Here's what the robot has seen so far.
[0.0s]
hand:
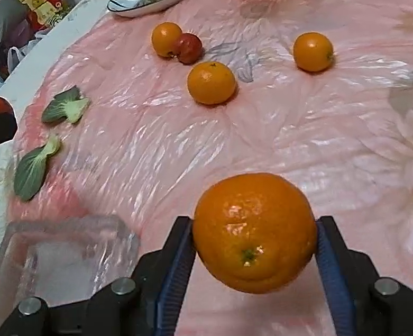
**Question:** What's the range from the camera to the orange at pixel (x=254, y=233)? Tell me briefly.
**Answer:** That's 0.097 m.

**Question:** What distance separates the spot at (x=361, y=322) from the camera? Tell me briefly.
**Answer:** The depth is 0.066 m.

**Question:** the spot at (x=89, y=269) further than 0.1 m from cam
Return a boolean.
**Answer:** True

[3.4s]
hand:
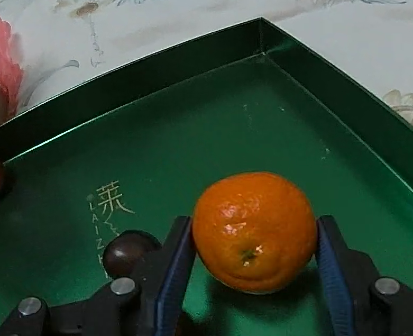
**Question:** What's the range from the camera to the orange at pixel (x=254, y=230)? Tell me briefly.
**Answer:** Estimated at 0.097 m.

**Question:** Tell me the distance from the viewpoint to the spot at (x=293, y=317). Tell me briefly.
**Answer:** Roughly 0.120 m.

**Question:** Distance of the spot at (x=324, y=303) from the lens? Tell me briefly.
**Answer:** It's roughly 0.120 m from the lens.

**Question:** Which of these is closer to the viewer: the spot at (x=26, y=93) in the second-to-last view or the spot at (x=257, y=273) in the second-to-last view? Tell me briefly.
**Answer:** That's the spot at (x=257, y=273) in the second-to-last view.

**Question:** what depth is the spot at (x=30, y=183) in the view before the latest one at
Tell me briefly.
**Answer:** Approximately 0.315 m.

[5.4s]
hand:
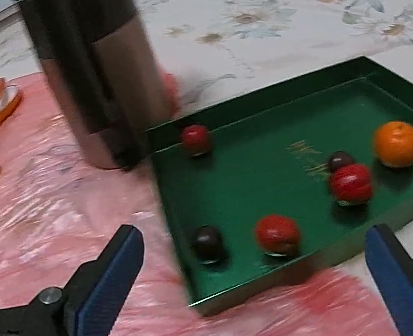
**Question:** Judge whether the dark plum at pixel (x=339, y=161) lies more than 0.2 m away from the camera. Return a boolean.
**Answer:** True

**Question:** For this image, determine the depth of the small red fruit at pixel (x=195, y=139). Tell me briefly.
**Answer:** Close to 0.335 m.

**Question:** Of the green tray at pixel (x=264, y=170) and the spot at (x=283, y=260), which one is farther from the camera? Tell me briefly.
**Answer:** The green tray at pixel (x=264, y=170), I'd say.

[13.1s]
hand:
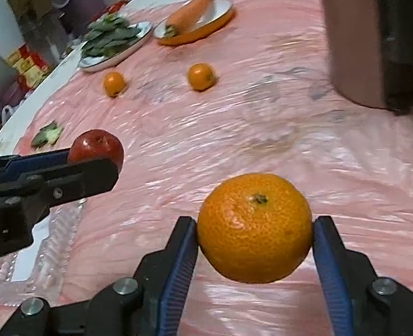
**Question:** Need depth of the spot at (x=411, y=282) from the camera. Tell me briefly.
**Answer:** It's about 0.161 m away.

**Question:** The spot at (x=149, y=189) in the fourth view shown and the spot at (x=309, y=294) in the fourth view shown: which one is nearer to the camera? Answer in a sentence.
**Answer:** The spot at (x=309, y=294) in the fourth view shown is closest.

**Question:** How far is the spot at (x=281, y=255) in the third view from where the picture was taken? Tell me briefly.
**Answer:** I'd estimate 0.229 m.

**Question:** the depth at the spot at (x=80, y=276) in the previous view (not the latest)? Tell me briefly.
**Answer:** Estimated at 0.088 m.

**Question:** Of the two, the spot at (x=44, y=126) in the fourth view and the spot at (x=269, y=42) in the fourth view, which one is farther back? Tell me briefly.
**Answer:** I think the spot at (x=44, y=126) in the fourth view.

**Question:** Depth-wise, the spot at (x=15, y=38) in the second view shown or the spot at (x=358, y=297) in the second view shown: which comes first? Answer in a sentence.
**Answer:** The spot at (x=358, y=297) in the second view shown is closest.

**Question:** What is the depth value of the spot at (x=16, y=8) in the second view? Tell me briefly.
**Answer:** Looks like 0.545 m.

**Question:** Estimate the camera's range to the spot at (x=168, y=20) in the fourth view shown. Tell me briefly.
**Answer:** I'd say 0.565 m.

